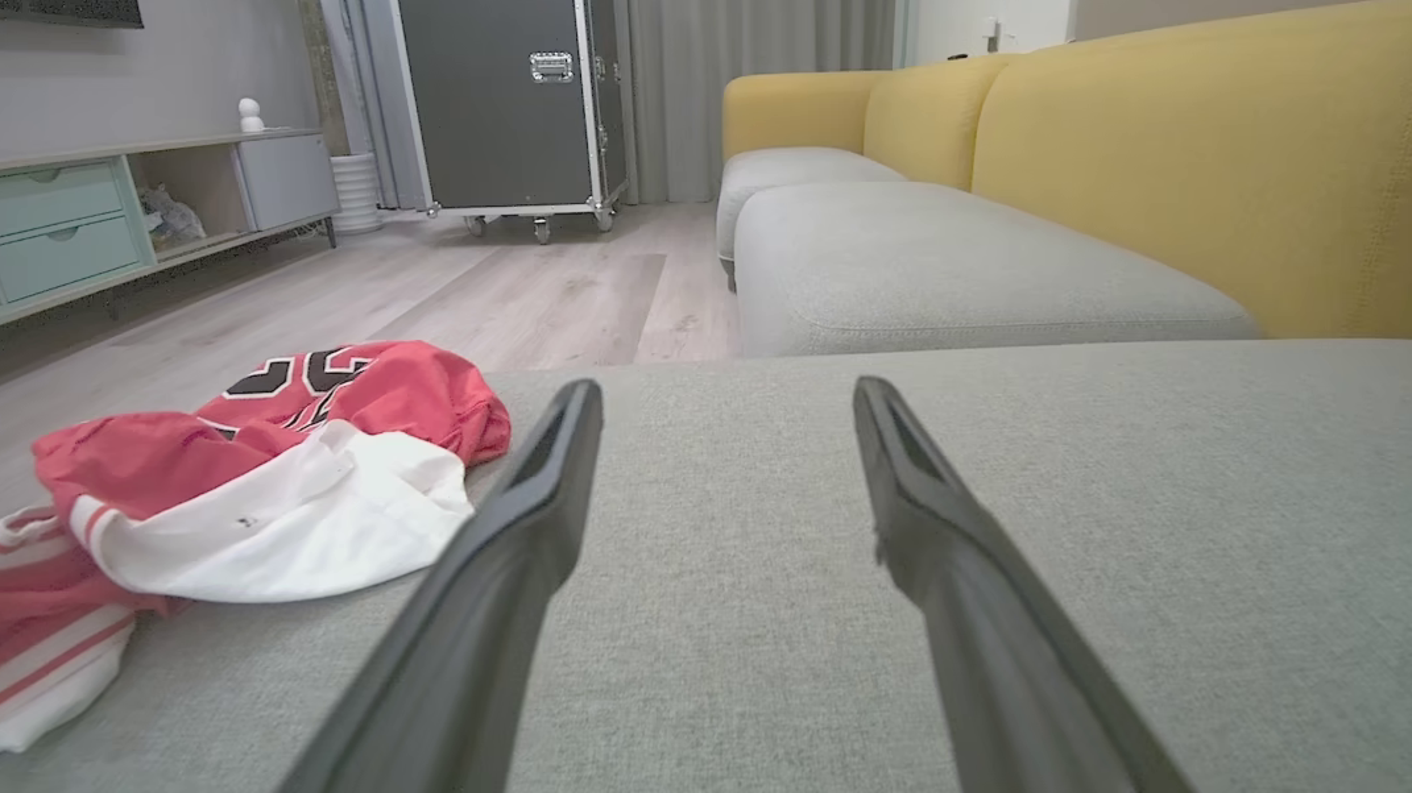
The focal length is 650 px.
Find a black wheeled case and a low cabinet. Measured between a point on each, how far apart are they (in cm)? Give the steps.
Black wheeled case: pixel (500, 42), depth: about 243.9 cm
Low cabinet: pixel (53, 228), depth: about 155.2 cm
Offset in the image plane: about 120.8 cm
Depth offset = 243.9 - 155.2 = 88.7 cm
Distance = sqrt(offset in the image plane^2 + depth offset^2) = sqrt(120.8^2 + 88.7^2) = 149.9 cm
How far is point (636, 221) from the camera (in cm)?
314.7
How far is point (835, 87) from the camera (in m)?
2.777
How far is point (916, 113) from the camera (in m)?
2.100
